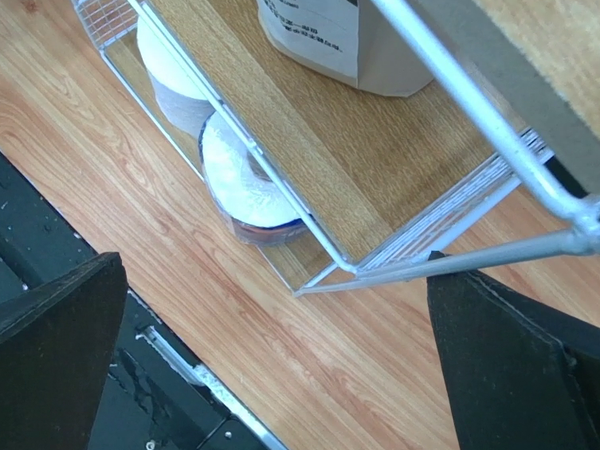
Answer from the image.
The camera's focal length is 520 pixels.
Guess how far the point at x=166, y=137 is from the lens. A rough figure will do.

approximately 47 centimeters

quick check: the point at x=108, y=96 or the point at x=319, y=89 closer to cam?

the point at x=319, y=89

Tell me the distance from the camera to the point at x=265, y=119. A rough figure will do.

approximately 23 centimeters

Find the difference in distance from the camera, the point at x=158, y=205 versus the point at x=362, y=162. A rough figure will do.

approximately 24 centimeters

